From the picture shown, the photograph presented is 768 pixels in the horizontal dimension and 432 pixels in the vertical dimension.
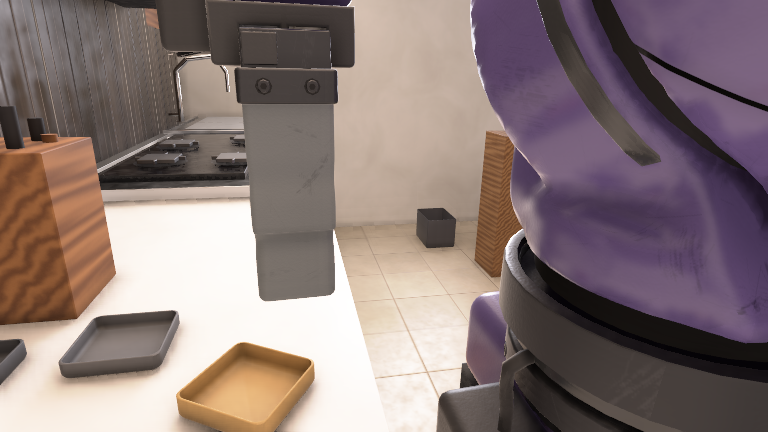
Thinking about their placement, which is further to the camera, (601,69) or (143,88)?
(143,88)

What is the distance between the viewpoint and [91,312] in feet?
1.944

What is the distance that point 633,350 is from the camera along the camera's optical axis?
0.071 meters

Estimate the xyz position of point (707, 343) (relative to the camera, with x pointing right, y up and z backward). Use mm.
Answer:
(53, -21, -71)

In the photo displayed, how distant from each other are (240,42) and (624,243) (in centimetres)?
11.8

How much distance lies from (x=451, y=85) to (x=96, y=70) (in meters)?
2.578

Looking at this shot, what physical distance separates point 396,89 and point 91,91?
2.319 metres

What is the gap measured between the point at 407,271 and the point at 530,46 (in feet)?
9.276

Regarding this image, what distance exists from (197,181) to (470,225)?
290.7 cm

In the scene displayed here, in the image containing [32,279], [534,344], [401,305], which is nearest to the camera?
[534,344]

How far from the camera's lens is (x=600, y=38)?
2.51 inches

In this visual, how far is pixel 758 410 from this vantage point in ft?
0.214

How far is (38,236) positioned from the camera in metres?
0.534

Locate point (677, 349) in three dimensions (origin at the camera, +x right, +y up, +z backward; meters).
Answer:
(0.052, -0.024, -0.077)

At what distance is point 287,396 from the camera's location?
1.357 ft

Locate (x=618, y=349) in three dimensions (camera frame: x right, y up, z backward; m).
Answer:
(0.039, -0.022, -0.072)

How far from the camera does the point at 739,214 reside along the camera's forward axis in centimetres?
6.6

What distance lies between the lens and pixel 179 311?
600 millimetres

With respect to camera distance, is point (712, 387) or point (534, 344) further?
point (534, 344)

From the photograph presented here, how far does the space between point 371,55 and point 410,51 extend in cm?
30.5

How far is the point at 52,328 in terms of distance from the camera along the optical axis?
0.554 meters

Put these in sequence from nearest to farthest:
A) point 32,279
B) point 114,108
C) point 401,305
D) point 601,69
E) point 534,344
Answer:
point 601,69 → point 534,344 → point 32,279 → point 114,108 → point 401,305

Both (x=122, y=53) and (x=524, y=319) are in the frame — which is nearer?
(x=524, y=319)
